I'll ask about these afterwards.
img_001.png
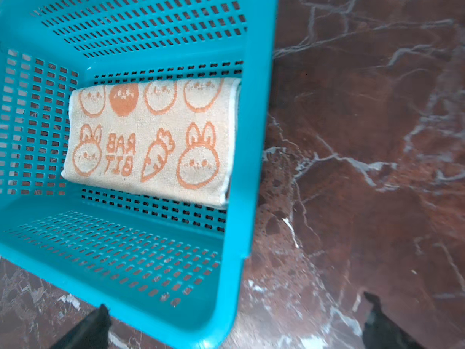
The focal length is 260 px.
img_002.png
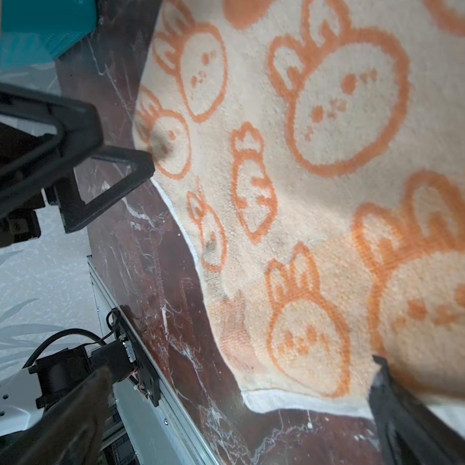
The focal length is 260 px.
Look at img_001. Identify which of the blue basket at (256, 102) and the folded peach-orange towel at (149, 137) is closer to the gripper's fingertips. the blue basket
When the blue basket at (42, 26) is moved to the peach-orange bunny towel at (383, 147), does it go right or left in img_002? right
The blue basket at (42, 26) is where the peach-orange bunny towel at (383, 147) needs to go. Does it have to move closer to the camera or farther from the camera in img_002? farther
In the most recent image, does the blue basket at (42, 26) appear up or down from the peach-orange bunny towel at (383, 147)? up
